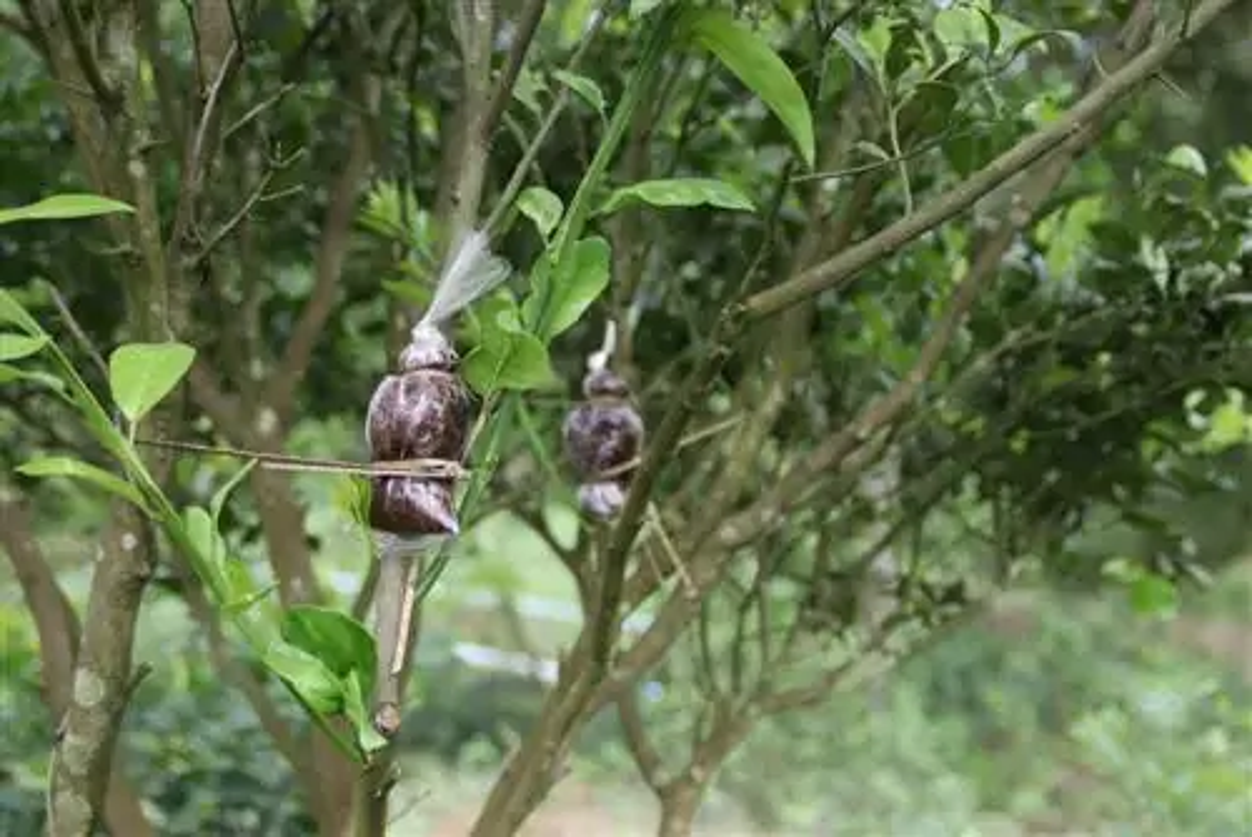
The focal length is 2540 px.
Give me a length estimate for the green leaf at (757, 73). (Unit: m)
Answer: 0.10
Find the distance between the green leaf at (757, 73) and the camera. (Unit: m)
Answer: 1.33
